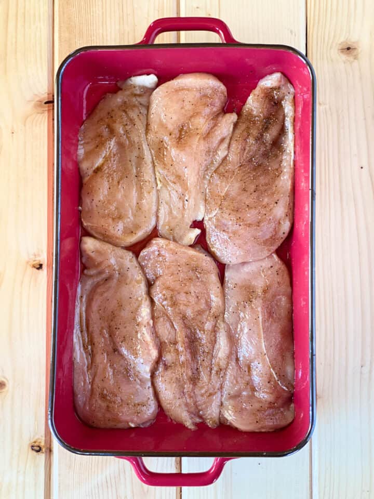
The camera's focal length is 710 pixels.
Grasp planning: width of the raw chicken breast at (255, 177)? 7.1 cm
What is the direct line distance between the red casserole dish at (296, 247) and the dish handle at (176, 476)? 22.4 cm
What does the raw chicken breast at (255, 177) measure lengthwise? 17.6 cm
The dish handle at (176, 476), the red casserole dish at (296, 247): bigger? the red casserole dish
